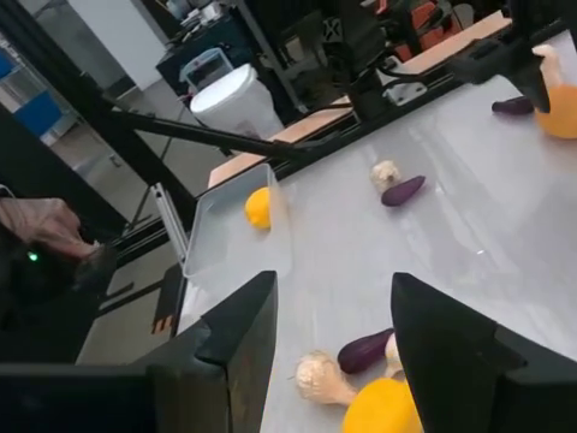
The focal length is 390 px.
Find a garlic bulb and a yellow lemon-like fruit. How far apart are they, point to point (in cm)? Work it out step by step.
Garlic bulb: pixel (325, 386), depth: about 31.7 cm
Yellow lemon-like fruit: pixel (257, 203), depth: about 53.5 cm
Difference across the image: about 17.6 cm
Depth difference = 53.5 - 31.7 = 21.8 cm
Total distance = sqrt(difference across the image^2 + depth difference^2) = sqrt(17.6^2 + 21.8^2) = 28.0 cm
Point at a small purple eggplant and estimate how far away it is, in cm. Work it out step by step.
Position in the image: (362, 353)
Opposite edges: (340, 364), (386, 342)
Size in pixels = sqrt((386 - 340)^2 + (364 - 342)^2) = 51 px
Real size: about 4.4 cm
Distance from the camera = focal length * real size / size in pixels = 390 * 4.4 / 51 = 33.6 cm
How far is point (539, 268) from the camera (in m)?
0.329
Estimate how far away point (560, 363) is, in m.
0.061
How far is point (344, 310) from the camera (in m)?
0.401
